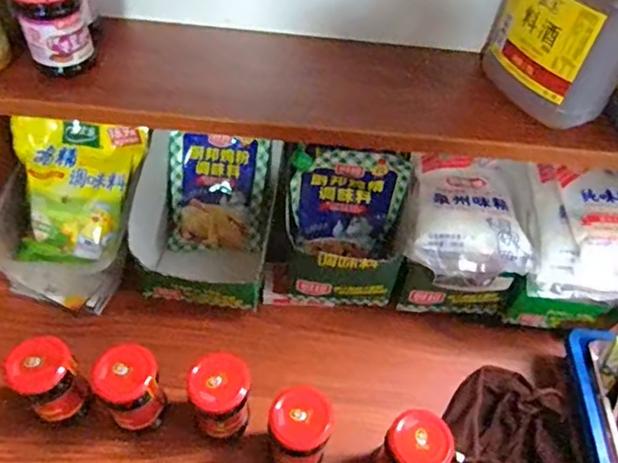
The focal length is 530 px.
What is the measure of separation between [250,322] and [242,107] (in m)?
0.291

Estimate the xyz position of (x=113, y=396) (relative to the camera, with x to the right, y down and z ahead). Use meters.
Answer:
(-0.201, 0.170, 0.540)

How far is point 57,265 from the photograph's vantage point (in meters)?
0.727

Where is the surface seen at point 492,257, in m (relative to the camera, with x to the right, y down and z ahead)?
(0.220, 0.032, 0.642)

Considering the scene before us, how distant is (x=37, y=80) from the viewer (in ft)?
1.833

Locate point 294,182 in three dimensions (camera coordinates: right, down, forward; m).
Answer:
(-0.018, -0.062, 0.681)

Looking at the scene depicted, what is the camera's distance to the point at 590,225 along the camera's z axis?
25.49 inches

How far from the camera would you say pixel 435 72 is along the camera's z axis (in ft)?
2.101

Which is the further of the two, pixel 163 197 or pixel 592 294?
pixel 163 197

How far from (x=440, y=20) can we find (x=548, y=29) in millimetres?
161

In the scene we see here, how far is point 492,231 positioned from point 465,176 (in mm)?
108

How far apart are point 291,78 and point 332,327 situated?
34.1cm

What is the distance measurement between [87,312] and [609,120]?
0.677 meters

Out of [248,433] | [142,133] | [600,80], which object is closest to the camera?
[600,80]

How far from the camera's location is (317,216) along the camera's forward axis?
2.339 feet

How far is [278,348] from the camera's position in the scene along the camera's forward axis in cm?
73.1

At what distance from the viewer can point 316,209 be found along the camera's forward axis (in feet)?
2.317

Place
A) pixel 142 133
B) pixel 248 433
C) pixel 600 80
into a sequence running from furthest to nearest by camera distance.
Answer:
pixel 142 133
pixel 248 433
pixel 600 80

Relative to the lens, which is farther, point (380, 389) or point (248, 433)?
point (380, 389)

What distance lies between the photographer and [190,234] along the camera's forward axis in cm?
76.3

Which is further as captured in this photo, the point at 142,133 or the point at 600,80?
the point at 142,133

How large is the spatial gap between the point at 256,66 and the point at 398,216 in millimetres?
260

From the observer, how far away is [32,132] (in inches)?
27.60
